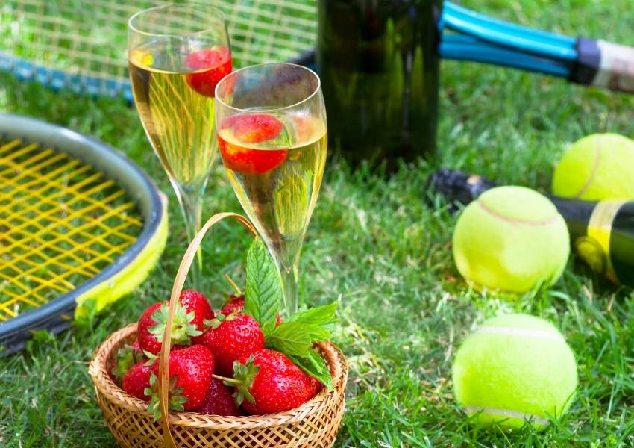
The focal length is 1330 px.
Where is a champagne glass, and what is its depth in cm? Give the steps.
Location: (274, 155)
Edges: (265, 63), (292, 312)
Apparent size = √((292 − 265)² + (312 − 63)²) = 250 px
True size ≈ 13.3 cm
Depth = focal length × true size ÷ apparent size = 1330 × 13.3 ÷ 250 = 70.8 cm
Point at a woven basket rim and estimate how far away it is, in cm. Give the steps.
Location: (206, 419)
Edges: (92, 381), (343, 392)
Apparent size = √((343 − 92)² + (392 − 381)²) = 251 px
True size ≈ 13.0 cm
Depth = focal length × true size ÷ apparent size = 1330 × 13.0 ÷ 251 = 68.9 cm
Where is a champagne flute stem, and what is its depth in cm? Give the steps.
Location: (192, 231)
Edges: (189, 195), (198, 290)
Apparent size = √((198 − 189)² + (290 − 195)²) = 95 px
True size ≈ 6.1 cm
Depth = focal length × true size ÷ apparent size = 1330 × 6.1 ÷ 95 = 85.4 cm
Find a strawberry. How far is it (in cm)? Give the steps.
Location: (271, 383)
Edges: (225, 380), (318, 390)
Apparent size = √((318 − 225)² + (390 − 380)²) = 94 px
True size ≈ 4.8 cm
Depth = focal length × true size ÷ apparent size = 1330 × 4.8 ÷ 94 = 67.9 cm
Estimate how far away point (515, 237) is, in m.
0.879
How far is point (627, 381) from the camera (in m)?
0.807
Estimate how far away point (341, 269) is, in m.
0.945
